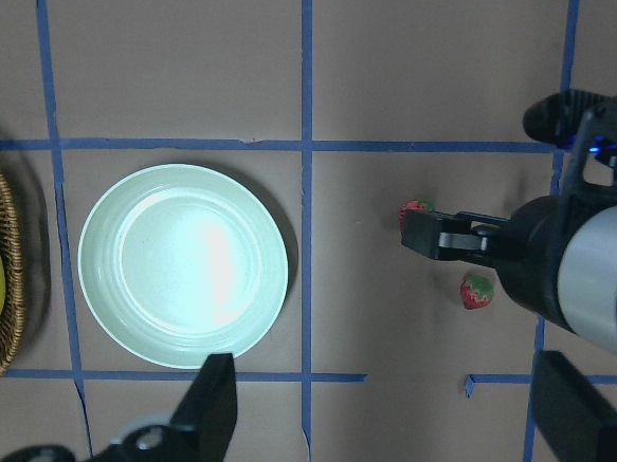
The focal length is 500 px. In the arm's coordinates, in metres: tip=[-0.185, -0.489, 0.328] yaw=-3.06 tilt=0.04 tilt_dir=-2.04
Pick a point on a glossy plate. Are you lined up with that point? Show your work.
Glossy plate: at (118, 313)
Where the gripper would land: (360, 228)
Offset right in the image ≈ -0.240 m
Offset up in the image ≈ -0.081 m
Image right, in the arm's axes = (cos(yaw), sin(yaw)) = (cos(-3.06), sin(-3.06)) = (-0.997, -0.082)
Image up, in the arm's axes = (-sin(yaw), cos(yaw)) = (0.082, -0.997)
Move = offset right × image right + offset up × image up = -0.240 × (-0.997, -0.082) + (-0.081) × (0.082, -0.997) = (0.233, 0.100) m
Target = tip + move = (-0.185, -0.489) + (0.233, 0.100) = (0.048, -0.389) m
Distance to move = √(0.233² + 0.100²) = 0.254 m
Lined up (within 0.02 m)? 0.254 ≥ 0.02, so no
